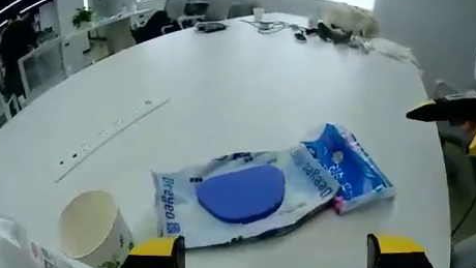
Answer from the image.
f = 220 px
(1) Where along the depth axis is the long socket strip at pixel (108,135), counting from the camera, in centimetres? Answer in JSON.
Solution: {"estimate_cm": 32.8}
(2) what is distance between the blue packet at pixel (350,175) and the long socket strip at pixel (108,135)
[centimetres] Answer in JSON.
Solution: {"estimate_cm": 42.0}
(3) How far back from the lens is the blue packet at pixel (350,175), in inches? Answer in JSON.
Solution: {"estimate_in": 11.1}
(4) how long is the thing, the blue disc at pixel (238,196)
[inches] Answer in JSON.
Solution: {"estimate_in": 4.0}
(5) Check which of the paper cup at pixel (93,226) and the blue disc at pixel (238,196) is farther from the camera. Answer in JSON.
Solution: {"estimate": "blue disc"}
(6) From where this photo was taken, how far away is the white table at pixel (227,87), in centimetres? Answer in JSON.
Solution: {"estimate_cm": 48.2}
